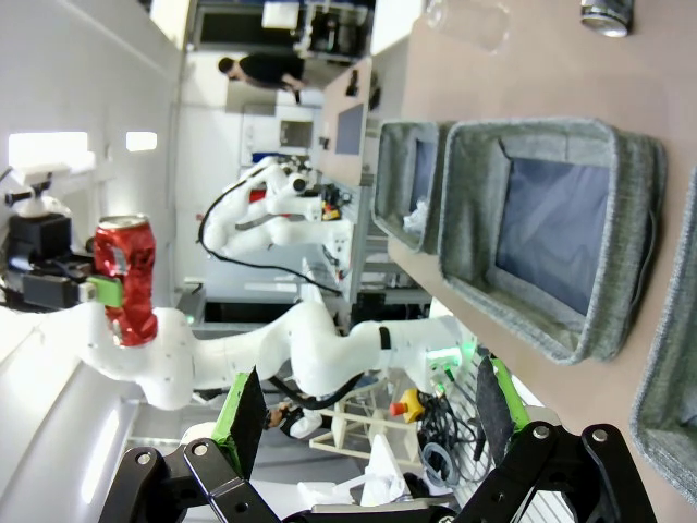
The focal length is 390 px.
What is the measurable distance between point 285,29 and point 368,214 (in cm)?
471.7

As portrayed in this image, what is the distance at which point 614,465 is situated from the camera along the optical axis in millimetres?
76

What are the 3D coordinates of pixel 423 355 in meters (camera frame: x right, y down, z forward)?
(0.172, 0.191, 0.888)

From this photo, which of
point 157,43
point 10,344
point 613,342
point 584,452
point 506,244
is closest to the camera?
point 584,452

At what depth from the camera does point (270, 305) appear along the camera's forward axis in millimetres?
6432

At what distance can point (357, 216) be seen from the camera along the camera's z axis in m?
1.907

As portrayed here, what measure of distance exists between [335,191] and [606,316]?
2.131 m

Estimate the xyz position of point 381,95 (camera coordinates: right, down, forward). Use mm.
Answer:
(137, -710, 1505)

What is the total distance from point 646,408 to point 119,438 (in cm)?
400.3

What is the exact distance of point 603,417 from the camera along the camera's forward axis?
33.2 centimetres

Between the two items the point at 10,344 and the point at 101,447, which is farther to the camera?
the point at 101,447

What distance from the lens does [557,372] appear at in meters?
0.417

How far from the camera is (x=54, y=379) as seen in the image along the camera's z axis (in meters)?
2.150

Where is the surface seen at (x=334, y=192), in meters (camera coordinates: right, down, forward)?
(-0.077, -0.477, 2.376)

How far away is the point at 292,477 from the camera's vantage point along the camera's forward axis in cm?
317.8

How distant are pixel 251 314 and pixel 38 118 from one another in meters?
4.825

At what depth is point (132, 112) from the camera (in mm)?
3558

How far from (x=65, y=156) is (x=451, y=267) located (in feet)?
9.609

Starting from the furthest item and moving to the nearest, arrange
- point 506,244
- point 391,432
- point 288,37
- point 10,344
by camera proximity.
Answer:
point 288,37 → point 391,432 → point 10,344 → point 506,244

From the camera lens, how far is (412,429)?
92.57 inches

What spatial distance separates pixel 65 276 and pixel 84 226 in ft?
10.131

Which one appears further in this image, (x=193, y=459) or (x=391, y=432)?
(x=391, y=432)

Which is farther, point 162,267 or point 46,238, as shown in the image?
point 162,267
